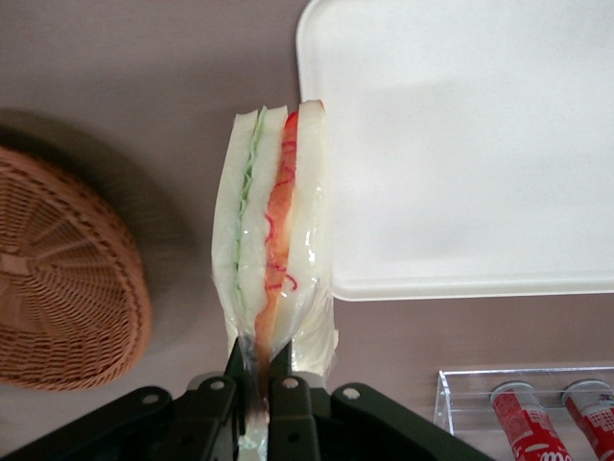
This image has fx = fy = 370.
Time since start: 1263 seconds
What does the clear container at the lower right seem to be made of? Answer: It seems to be made of clear plastic, such as acrylic.
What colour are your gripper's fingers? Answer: Black
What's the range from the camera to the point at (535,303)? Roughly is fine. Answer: Roughly 15 in from the viewpoint.
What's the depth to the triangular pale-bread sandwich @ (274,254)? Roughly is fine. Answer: Depth: 6 in.
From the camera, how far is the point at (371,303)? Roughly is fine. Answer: I'd say 16 in.
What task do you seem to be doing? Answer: Picking up and moving a wrapped sandwich
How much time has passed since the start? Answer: 1263 seconds have passed since the start.
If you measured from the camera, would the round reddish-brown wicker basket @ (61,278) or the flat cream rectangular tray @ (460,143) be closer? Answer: That's the flat cream rectangular tray.
